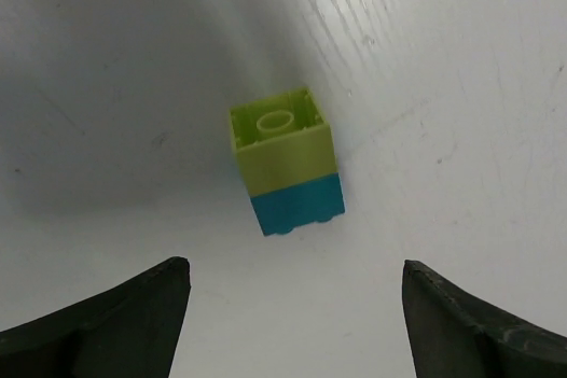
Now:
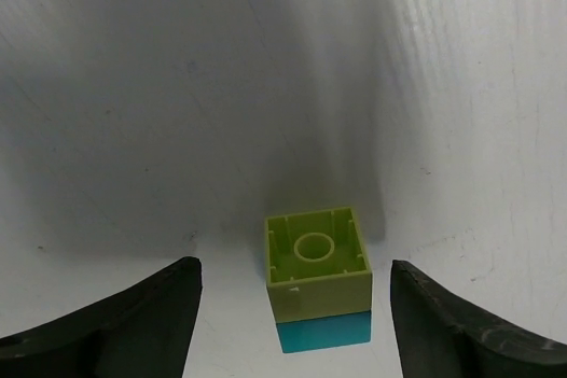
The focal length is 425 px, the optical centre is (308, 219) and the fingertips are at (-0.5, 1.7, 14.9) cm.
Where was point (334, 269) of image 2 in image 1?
[294, 130]
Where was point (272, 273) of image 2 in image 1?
[237, 144]
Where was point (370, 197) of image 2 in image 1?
[323, 75]
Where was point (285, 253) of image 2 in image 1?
[247, 129]
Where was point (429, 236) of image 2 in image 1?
[387, 113]
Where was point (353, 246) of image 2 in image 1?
[311, 113]
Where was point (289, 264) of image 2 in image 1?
[252, 134]
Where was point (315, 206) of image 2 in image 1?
[272, 91]
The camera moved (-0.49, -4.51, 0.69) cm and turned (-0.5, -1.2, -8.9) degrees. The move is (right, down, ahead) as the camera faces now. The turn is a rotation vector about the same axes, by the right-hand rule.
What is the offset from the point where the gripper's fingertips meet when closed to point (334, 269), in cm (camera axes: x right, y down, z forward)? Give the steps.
Same point in image 1: (294, 130)
Lens distortion: small
Corrected for the turn = (294, 130) rotated by (0.5, 1.2, 8.9) degrees = (317, 126)
Shift in y = 126 − 269 = -143 px
Pixels from centre = 126 − 219 = -93 px
Depth = (focal length × move down − pixels from centre × move ahead) ÷ shift = (425 × (-4.51) − (-93) × 0.69) ÷ (-143) = (-1916.75 − (-64.17)) ÷ (-143) = -1852.58 ÷ (-143) = 13.0 cm
Right of the camera = (x − centre x) × depth ÷ focal length = (334 − 308) × 13.0 ÷ 425 = 0.8 cm
Down from the camera = (y − centre y) × depth ÷ focal length = (269 − 219) × 13.0 ÷ 425 = 1.5 cm
From the fingertips = (right, down, depth) − fingertips = (0.8, 1.5, 13.0) − (-0.5, 1.7, 14.9) = (1.3, -0.2, -1.9) cm
If I closed now, would that point be between the fingertips? maybe
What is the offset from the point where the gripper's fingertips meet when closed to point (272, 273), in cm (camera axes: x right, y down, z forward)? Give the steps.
Same point in image 1: (237, 144)
Lens distortion: small
Corrected for the turn = (237, 144) rotated by (0.5, 1.2, 8.9) degrees = (259, 131)
Shift in y = 131 − 273 = -142 px
Pixels from centre = 131 − 219 = -88 px
Depth = (focal length × move down − pixels from centre × move ahead) ÷ shift = (425 × (-4.51) − (-88) × 0.69) ÷ (-142) = (-1916.75 − (-60.72)) ÷ (-142) = -1856.03 ÷ (-142) = 13.1 cm
Right of the camera = (x − centre x) × depth ÷ focal length = (272 − 308) × 13.1 ÷ 425 = -1.1 cm
Down from the camera = (y − centre y) × depth ÷ focal length = (273 − 219) × 13.1 ÷ 425 = 1.7 cm
From the fingertips = (right, down, depth) − fingertips = (-1.1, 1.7, 13.1) − (-0.5, 1.7, 14.9) = (-0.6, 0.0, -1.8) cm
If I closed now, would that point be between the fingertips? maybe
